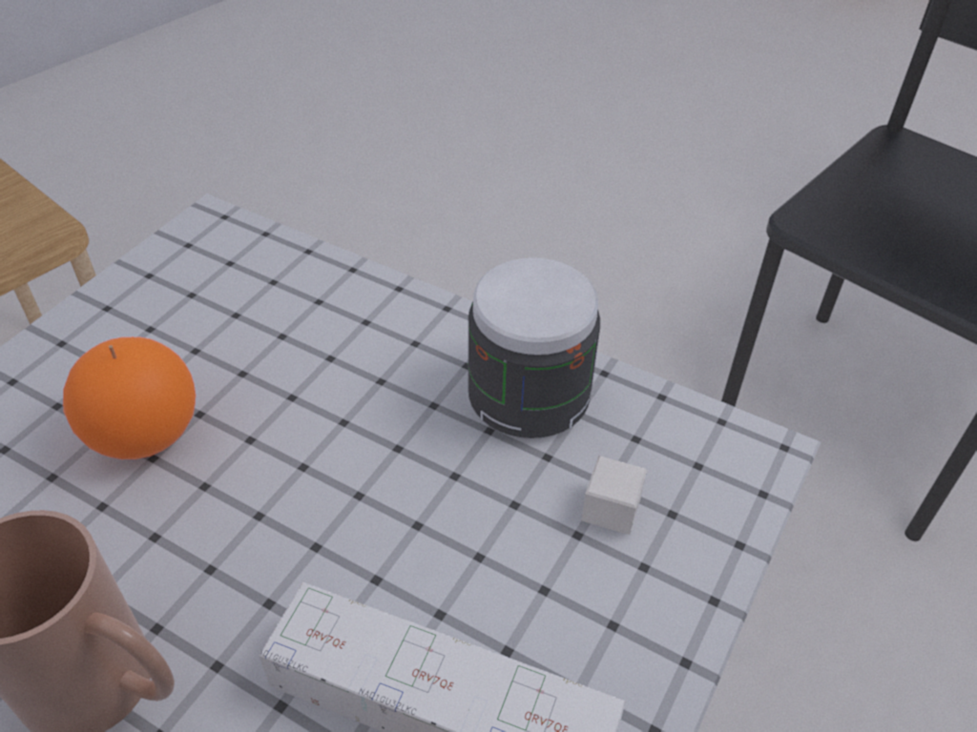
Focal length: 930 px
Query: What's the additional depth of the jar located at 532,347 compared with the box located at 418,675, in metres? Digits only.
Result: 0.096
Query: I want the depth gap: how far behind the cube located at 613,495 is the point at 239,138, in metres? Digits only.
Result: 1.815
Query: Depth estimate for the point at 425,259, please. Give it in metres. Digits only.
Result: 2.071
Query: I want to know how far the mug located at 72,646 is from the jar located at 532,347. Give it in metres. Digits only.
Result: 0.305
Query: Depth-wise, how much farther is the point at 470,392 than the point at 7,701, in metres? Digits only.
Result: 0.184
Query: Please tell me whether the mug located at 72,646 or the point at 564,503 is farther from the camera.
Result: point at 564,503
